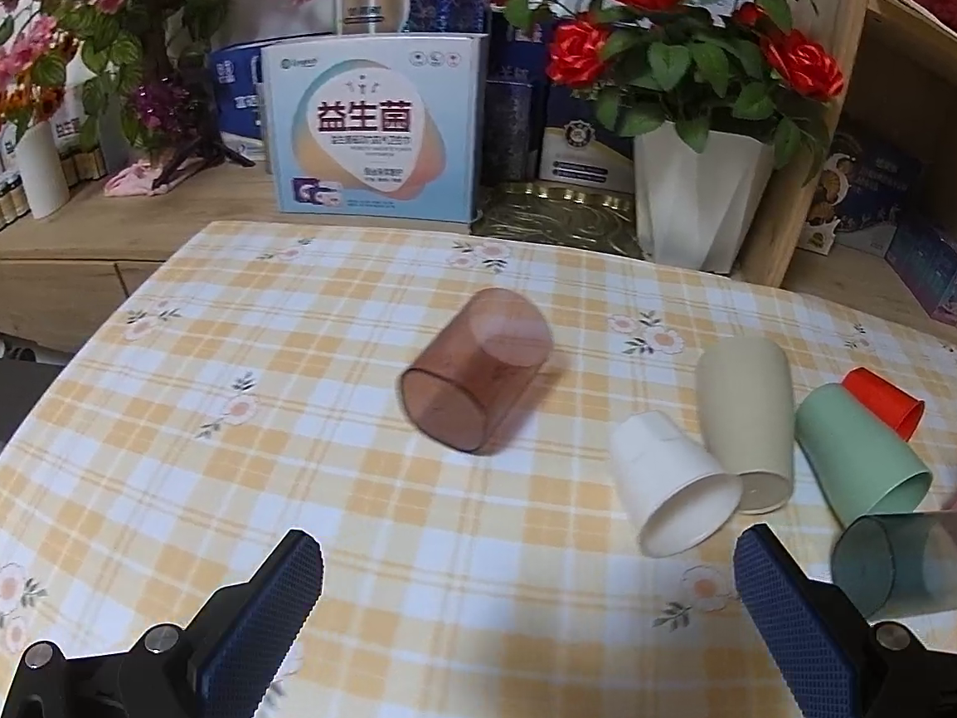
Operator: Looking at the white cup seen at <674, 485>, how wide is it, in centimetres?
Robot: 5.6 cm
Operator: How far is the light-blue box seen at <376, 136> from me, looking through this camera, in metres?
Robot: 0.552 m
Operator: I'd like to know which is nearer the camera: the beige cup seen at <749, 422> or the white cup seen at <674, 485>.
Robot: The white cup
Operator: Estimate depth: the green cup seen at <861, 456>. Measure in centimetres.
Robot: 27.9 cm
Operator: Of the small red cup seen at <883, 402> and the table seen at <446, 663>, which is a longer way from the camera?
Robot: The small red cup
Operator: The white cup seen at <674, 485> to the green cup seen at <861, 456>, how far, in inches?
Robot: 5.8 in
